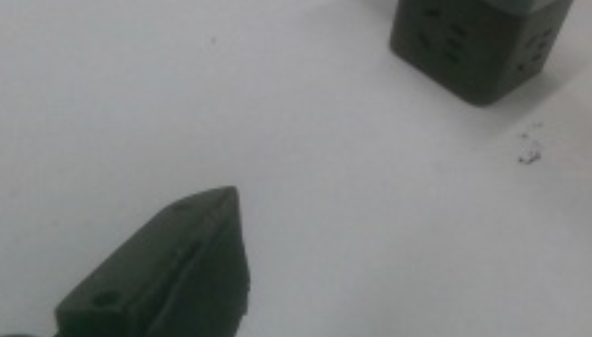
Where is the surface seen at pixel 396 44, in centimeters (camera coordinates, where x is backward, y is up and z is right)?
(-26.1, 5.6, 4.6)

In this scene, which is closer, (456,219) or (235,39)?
(456,219)

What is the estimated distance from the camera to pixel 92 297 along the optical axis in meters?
0.07

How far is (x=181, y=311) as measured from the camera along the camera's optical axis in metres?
0.07

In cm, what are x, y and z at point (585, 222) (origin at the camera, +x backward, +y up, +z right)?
(-20.2, -2.0, 10.7)

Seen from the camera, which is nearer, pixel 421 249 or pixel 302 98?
pixel 421 249

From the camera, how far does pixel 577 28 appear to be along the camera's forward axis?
0.31 meters

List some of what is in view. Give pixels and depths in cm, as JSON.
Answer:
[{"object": "cube", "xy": [483, 4], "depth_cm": 21.7}]

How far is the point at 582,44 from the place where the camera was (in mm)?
294

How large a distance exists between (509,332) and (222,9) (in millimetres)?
190

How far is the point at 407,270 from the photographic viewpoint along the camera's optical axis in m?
0.18

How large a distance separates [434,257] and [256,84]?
0.333 ft

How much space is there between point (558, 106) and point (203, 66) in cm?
15.6

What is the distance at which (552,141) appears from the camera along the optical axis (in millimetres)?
234

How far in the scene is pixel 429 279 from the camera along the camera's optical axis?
0.588 feet

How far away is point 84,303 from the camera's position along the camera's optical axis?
66 mm

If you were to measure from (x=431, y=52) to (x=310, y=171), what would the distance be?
3.26 inches

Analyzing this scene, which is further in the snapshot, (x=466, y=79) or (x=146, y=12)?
(x=146, y=12)
